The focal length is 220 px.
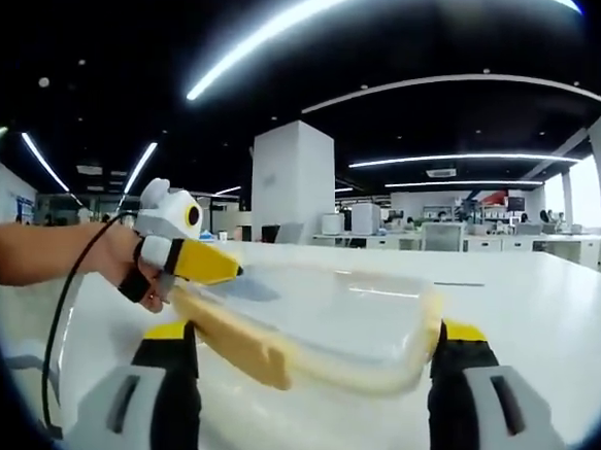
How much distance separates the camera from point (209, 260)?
0.112m

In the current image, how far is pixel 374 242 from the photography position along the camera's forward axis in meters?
2.392

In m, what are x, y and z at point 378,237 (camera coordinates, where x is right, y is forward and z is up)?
(0.893, 2.374, -0.140)

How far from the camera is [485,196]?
4403mm

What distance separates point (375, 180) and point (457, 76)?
3612 millimetres

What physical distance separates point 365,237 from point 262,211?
5.934ft

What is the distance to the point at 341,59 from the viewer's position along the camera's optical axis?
193.4 centimetres

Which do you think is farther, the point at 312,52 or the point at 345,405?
the point at 312,52

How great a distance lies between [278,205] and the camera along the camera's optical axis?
3329mm

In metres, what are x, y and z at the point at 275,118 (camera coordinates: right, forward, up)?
(-0.423, 3.255, 1.737)

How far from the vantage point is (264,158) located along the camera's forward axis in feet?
11.644

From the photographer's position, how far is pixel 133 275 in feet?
0.500

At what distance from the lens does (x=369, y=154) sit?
474.3 centimetres

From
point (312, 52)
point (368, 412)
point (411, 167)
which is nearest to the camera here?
point (368, 412)

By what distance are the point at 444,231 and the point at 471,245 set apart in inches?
14.24

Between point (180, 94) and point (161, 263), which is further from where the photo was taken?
point (180, 94)

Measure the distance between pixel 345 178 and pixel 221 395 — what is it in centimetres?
559.9
